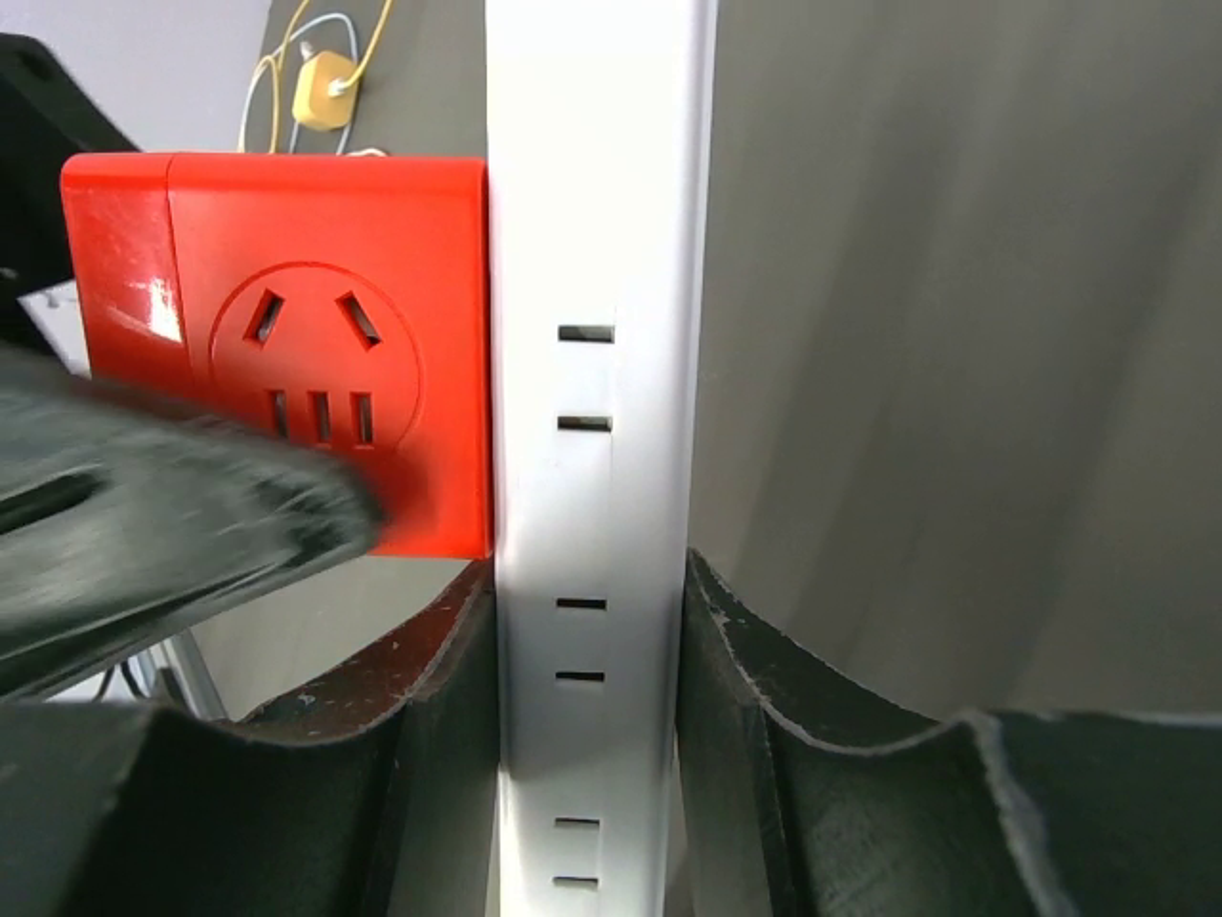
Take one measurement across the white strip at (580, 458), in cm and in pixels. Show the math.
Actual size ≈ 2.8 cm
Edges: (497, 458), (690, 458)
Apparent size = 690 − 497 = 193 px
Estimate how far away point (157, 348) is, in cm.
10.5
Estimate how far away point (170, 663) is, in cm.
65.1
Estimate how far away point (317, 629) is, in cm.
45.1
